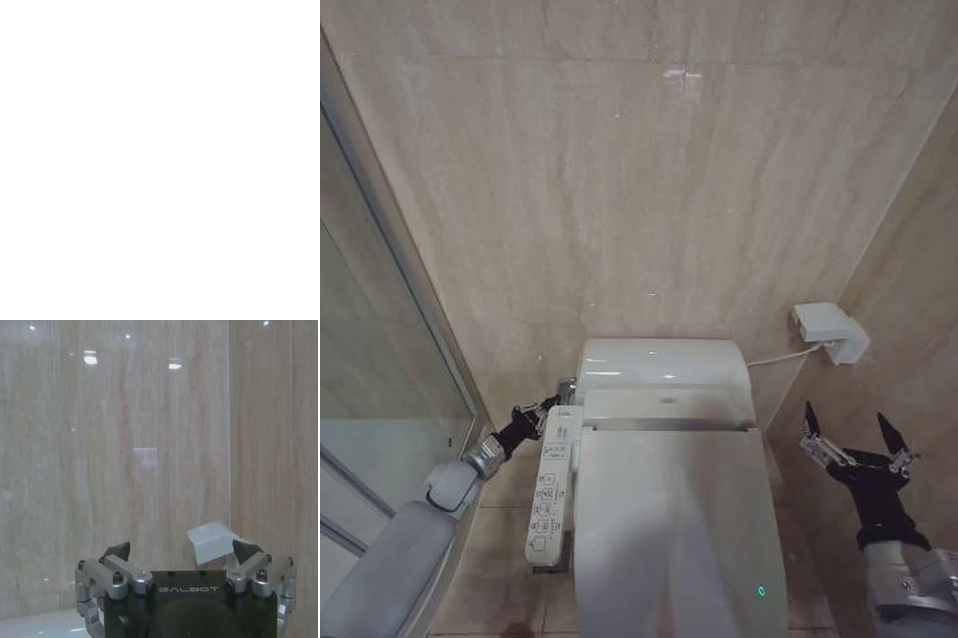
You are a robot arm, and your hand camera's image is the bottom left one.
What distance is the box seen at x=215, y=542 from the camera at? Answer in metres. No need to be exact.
Approx. 0.48 metres.
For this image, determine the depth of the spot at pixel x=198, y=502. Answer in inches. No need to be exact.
Approx. 24 inches.
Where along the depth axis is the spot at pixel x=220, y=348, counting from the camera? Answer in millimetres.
Approx. 644 millimetres.
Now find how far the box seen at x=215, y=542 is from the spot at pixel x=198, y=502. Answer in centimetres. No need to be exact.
Approx. 14 centimetres.
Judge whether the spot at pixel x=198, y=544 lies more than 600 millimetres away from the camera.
Nope.
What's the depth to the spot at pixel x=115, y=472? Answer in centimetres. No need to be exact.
Approx. 59 centimetres.
